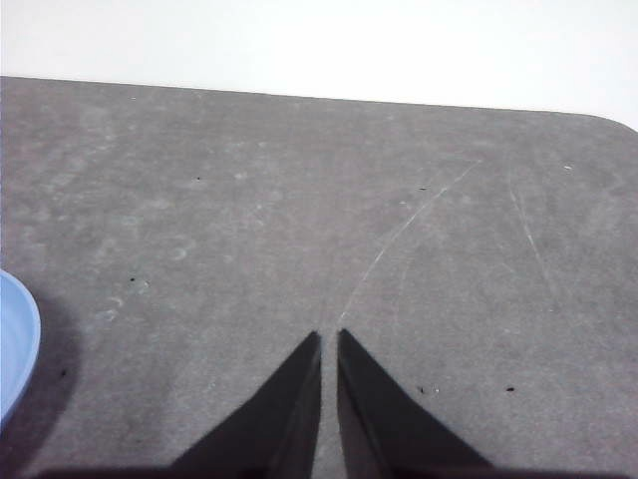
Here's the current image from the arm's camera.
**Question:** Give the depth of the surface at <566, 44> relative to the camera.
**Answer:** 65.5 centimeters.

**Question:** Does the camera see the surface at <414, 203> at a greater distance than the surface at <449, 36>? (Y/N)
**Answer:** N

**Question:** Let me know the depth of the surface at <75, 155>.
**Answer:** The surface at <75, 155> sits about 46.3 centimeters away.

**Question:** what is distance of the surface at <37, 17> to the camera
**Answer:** Around 61.8 centimeters.

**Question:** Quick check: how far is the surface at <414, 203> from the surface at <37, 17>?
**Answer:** 58.3 centimeters

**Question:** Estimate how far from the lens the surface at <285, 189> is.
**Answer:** 44.2 centimeters.

